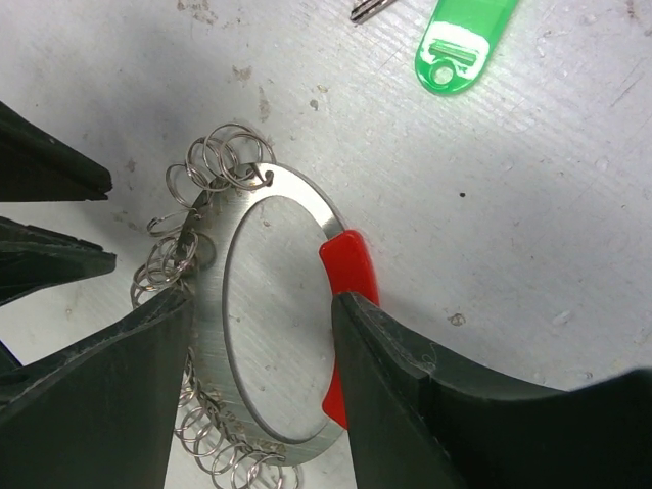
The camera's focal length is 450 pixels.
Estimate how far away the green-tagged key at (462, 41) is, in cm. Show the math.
True size ≈ 2.3 cm
Edge pixels: (427, 24), (492, 55)
Size in the image = √((492 − 427)² + (55 − 24)²) = 72 px
Depth = focal length × true size / size in the image = 450 × 2.3 / 72 = 14.4 cm
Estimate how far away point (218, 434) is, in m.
0.214
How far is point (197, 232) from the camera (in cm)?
19.7
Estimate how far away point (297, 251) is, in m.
0.179
